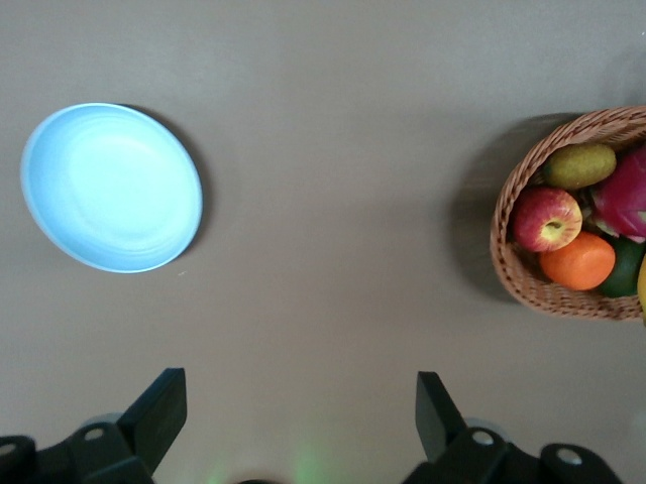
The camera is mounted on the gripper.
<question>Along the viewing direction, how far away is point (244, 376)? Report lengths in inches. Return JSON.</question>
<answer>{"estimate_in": 22.4}</answer>
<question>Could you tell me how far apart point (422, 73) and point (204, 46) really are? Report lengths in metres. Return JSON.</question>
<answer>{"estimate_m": 0.239}</answer>
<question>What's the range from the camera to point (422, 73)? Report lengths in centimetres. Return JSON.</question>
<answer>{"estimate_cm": 43.1}</answer>
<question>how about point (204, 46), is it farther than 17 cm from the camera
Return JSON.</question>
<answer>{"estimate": true}</answer>
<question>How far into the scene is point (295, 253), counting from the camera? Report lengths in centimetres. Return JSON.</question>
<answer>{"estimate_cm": 50.3}</answer>
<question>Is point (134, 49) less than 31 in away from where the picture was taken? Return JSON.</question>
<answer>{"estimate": true}</answer>
